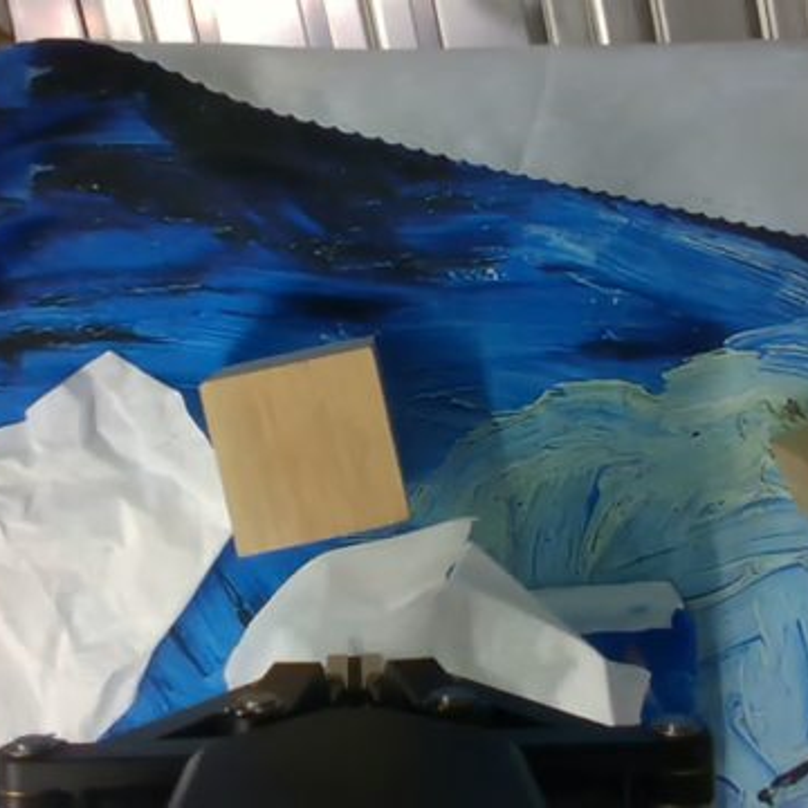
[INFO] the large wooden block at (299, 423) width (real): 5.7 cm
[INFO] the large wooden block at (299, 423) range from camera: 33.1 cm
